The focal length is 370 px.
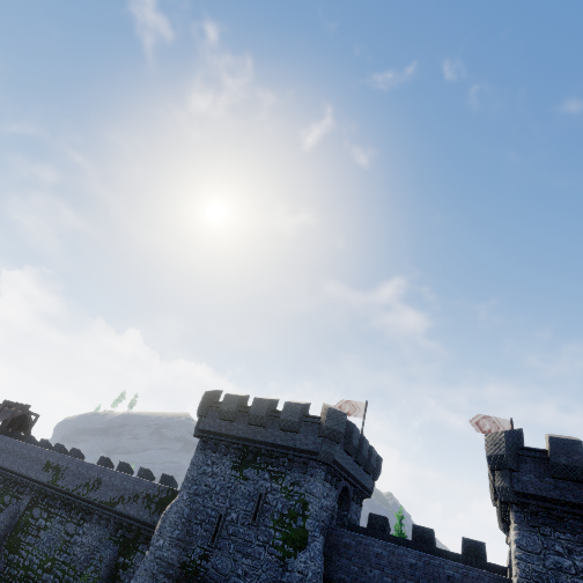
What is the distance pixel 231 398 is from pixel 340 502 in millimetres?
10800

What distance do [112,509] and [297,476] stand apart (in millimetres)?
17082

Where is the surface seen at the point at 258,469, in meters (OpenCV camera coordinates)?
(-2.13, 11.65, 24.26)

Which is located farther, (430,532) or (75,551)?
(75,551)

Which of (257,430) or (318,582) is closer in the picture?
(318,582)

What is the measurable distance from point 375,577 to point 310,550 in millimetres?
3959

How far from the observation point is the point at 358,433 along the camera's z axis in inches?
1013

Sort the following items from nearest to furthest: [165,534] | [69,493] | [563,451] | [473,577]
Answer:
[563,451] < [473,577] < [165,534] < [69,493]

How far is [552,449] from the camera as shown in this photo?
58.7 ft

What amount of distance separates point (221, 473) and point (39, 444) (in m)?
31.6

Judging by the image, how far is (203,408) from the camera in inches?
1099

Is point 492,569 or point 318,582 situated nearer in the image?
point 318,582

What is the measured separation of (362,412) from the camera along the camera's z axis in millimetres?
32987

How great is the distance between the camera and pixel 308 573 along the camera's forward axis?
19.9 m

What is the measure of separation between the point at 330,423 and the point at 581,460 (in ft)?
41.1

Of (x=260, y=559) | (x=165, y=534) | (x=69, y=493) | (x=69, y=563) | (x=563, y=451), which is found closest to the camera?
(x=563, y=451)

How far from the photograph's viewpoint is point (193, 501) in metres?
24.7

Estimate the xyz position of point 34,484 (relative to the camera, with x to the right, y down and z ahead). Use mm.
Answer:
(-23824, 18046, 34841)

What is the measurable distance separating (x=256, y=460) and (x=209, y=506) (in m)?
3.94

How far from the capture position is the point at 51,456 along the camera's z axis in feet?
118

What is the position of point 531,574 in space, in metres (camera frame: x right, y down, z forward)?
(10.52, 12.49, 16.43)

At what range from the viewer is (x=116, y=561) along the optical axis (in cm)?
2767

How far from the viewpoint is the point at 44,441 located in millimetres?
43902
